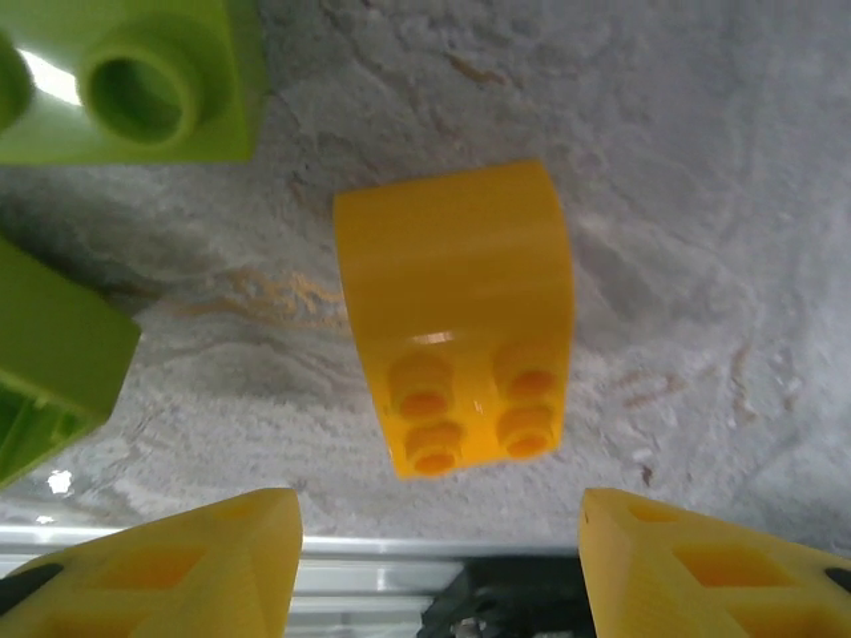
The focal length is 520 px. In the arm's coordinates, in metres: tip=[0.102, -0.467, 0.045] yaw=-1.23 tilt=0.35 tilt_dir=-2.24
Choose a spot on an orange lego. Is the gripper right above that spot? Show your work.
Orange lego: at (456, 259)
Spot straight below the gripper: (415, 398)
Error right in the picture ~ 0.005 m
Error up in the picture ~ 0.046 m
Picture right, in the arm's axes = (cos(yaw), sin(yaw)) = (cos(-1.23), sin(-1.23)) = (0.334, -0.942)
Picture up, in the arm's axes = (-sin(yaw), cos(yaw)) = (0.942, 0.334)
Move = error right * picture right + error up * picture up = 0.005 * (0.334, -0.942) + 0.046 * (0.942, 0.334) = (0.045, 0.011) m
New position = tip + move = (0.102, -0.467) + (0.045, 0.011) = (0.147, -0.456) m
Distance to move = sqrt(0.045**2 + 0.011**2) = 0.046 m
Lined up (within 0.02 m)? 0.046 >= 0.02, so no
